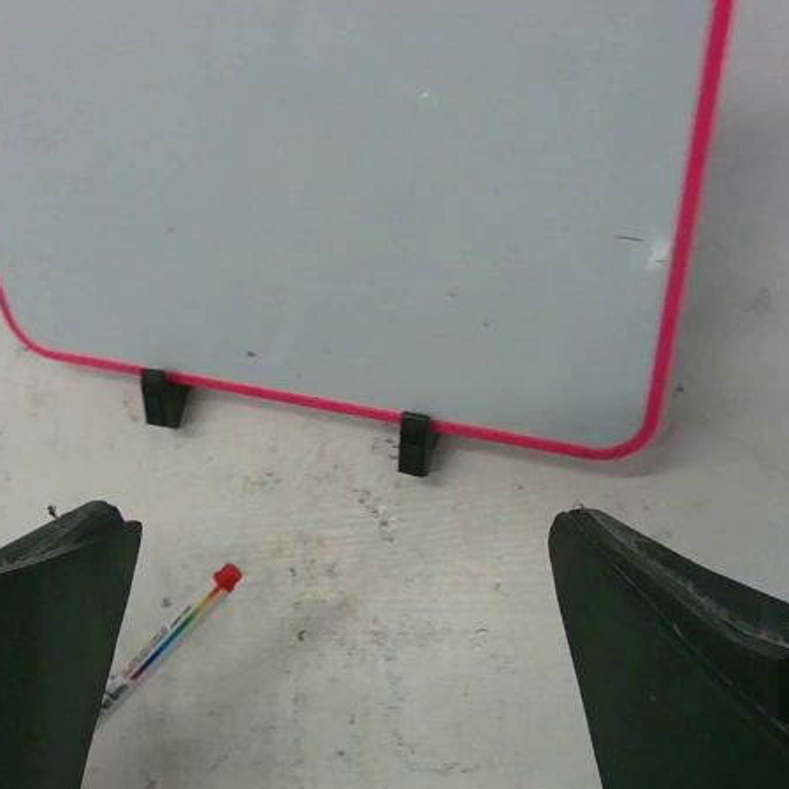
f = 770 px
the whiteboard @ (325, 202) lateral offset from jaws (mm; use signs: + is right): -8
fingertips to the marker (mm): 262
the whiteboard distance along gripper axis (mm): 181
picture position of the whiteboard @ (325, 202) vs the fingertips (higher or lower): higher
